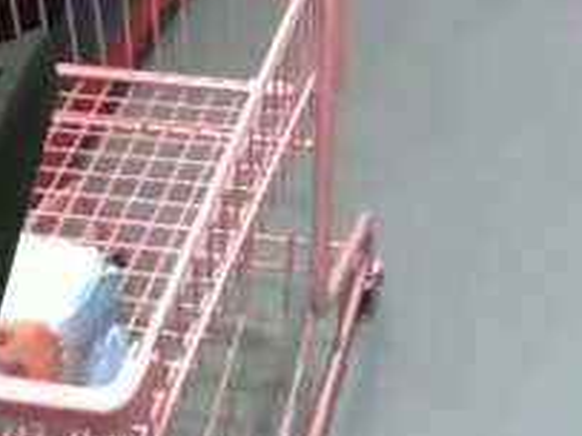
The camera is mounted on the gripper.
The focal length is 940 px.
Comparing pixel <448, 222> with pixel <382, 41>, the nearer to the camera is pixel <448, 222>.
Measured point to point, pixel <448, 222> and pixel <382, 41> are 0.37 m apart.
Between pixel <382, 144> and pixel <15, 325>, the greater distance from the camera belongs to pixel <382, 144>.
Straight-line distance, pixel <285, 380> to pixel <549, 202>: 0.46 m.
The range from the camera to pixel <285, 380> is 1.28 m.
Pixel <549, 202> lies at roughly 1.35 m from the camera.
